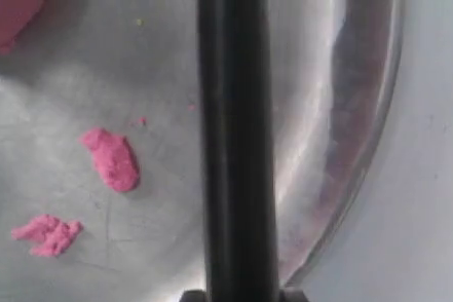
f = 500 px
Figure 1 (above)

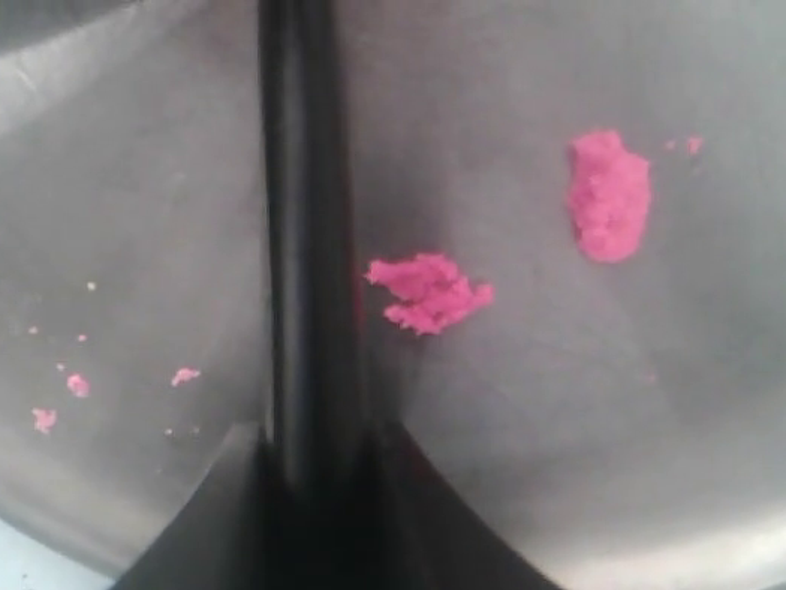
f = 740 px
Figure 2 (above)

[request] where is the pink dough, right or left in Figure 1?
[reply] left
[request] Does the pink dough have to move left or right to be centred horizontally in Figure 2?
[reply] left
